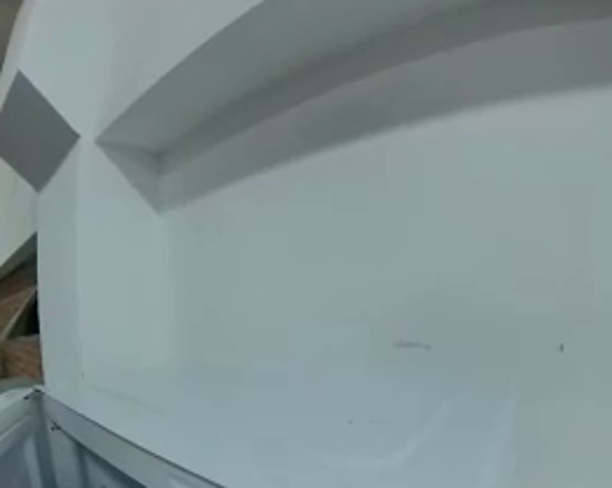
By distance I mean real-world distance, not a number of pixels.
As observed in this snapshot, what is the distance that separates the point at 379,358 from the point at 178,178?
1.875 feet

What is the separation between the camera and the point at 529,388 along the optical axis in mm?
329

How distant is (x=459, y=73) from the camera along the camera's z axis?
429 millimetres

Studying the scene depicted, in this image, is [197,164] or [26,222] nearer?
[197,164]

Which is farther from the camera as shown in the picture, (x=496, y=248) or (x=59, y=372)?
(x=59, y=372)

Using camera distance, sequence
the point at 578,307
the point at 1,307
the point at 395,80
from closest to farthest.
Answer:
the point at 578,307 → the point at 395,80 → the point at 1,307

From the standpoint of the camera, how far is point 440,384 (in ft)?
1.270

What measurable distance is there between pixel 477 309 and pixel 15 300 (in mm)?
2606

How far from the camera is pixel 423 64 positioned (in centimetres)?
45.8

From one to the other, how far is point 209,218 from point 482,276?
1.632 feet

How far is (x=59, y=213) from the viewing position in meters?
0.743

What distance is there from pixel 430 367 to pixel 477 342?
6.5cm

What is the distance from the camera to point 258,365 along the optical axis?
1.846 feet

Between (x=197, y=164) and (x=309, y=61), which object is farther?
(x=197, y=164)

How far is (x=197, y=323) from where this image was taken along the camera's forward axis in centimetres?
67.3

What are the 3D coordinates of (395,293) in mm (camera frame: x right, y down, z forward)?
(115, 60, 441)

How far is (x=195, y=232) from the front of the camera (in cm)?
70.3

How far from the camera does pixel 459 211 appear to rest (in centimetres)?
41.0

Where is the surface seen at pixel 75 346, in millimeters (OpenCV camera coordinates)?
(-475, 193, 623)

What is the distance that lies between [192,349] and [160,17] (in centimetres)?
63.0

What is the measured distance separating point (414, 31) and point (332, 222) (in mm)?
294

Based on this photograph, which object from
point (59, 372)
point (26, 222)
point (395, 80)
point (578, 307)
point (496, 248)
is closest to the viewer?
point (578, 307)

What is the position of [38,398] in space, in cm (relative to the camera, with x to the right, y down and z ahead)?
(-28.7, 15.1, 29.4)
